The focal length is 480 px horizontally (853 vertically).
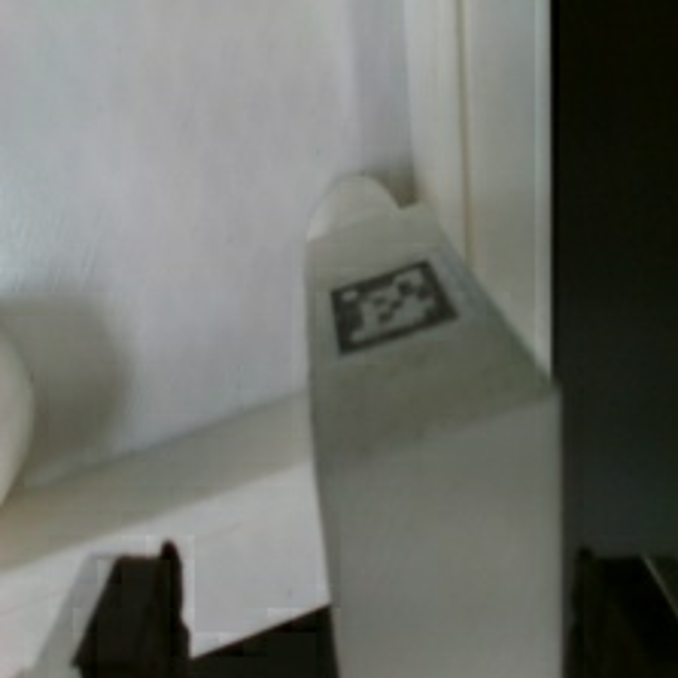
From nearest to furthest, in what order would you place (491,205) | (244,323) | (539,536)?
(539,536)
(491,205)
(244,323)

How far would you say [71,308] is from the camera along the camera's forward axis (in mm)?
139

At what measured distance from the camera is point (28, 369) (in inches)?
5.55

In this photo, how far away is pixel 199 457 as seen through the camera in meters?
0.140

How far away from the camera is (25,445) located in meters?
0.141

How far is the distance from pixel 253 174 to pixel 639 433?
14.3 centimetres

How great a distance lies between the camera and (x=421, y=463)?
0.206ft

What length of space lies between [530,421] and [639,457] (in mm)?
138

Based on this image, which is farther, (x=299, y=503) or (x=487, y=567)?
(x=299, y=503)

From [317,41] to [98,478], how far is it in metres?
0.096

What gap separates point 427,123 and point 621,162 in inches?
2.78

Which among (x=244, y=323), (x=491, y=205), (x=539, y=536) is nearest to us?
(x=539, y=536)

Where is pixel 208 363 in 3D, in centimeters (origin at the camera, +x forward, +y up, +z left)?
(14.6, -0.4, 4.0)

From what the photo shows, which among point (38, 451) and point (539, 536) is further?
point (38, 451)

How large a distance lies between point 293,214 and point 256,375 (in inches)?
1.20

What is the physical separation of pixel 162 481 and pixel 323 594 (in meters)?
0.048

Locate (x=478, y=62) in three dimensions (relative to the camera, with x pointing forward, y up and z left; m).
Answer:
(0.113, 0.037, -0.033)

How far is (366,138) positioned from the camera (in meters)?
0.138

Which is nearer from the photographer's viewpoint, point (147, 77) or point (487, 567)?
point (487, 567)

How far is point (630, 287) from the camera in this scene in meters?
0.158

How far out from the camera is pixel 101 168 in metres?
0.133

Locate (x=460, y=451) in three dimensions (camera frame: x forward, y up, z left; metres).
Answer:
(0.063, -0.008, -0.016)

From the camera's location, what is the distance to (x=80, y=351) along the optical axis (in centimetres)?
14.2
